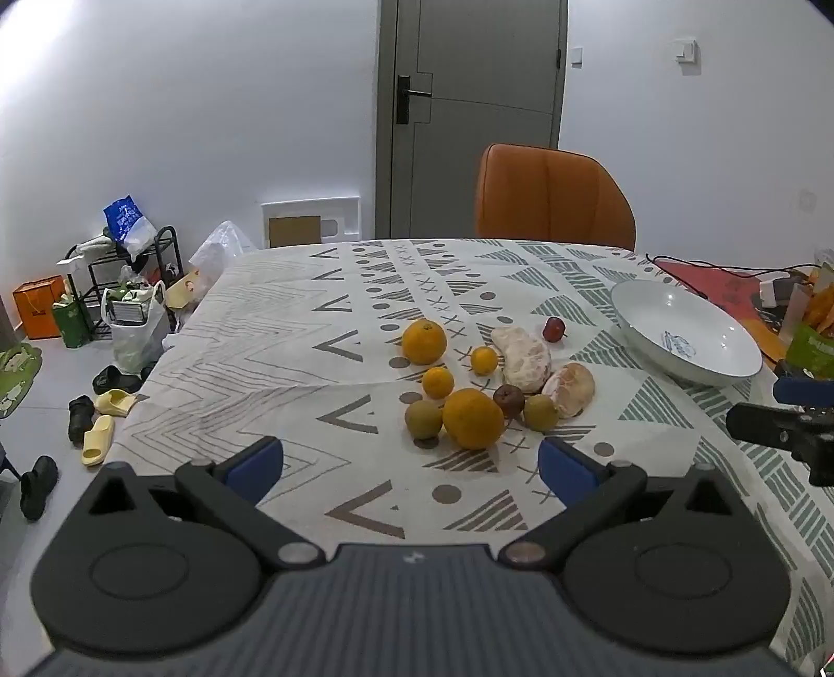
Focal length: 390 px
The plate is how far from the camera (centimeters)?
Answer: 40.6
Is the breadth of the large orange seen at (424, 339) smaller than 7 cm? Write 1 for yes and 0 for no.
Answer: 1
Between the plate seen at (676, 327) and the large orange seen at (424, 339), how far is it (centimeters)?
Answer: 33.3
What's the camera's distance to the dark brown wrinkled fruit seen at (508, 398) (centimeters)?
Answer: 27.8
